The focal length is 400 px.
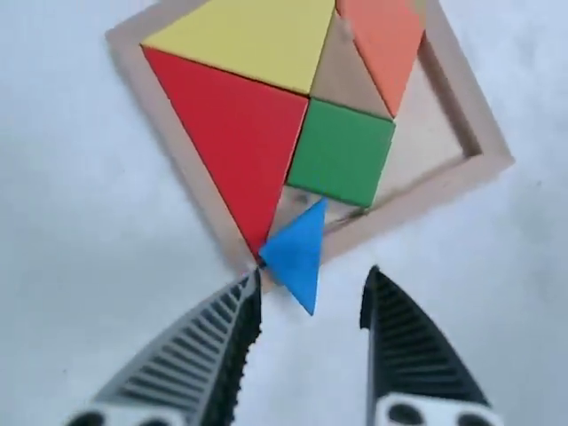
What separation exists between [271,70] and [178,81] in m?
0.035

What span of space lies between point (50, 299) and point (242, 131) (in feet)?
0.378

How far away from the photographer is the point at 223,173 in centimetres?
15.7

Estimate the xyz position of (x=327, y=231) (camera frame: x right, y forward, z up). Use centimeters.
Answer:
(2.2, 16.3, -0.9)

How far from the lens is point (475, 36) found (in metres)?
0.153

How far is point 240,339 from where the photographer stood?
4.14 inches

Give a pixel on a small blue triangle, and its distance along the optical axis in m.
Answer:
[297, 253], 0.153 m

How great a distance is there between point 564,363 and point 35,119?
24.8 centimetres

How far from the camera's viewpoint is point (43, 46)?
159 mm

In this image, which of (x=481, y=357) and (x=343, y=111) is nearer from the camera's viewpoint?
(x=343, y=111)

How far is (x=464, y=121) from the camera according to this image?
0.156 m

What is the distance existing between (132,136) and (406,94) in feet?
0.361

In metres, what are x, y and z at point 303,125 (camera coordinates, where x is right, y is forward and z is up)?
(0.011, 0.154, 0.032)

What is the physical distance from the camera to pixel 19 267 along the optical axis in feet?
0.585

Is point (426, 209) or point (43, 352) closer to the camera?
point (426, 209)

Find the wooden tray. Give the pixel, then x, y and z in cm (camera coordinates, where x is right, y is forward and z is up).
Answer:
[445, 87], at (6.6, 15.5, 4.6)

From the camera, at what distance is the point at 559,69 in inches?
6.07

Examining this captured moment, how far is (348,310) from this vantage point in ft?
0.571
